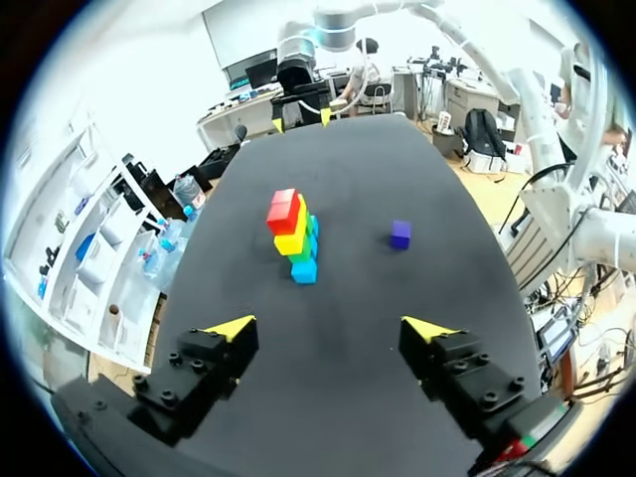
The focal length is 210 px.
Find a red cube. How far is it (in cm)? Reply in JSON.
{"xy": [281, 221], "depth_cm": 25.4}
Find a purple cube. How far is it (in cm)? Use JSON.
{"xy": [400, 236], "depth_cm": 30.9}
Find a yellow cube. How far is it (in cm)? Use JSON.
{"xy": [288, 243], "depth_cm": 27.2}
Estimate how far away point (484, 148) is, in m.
1.309
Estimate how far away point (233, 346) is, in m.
0.078
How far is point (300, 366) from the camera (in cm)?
24.6
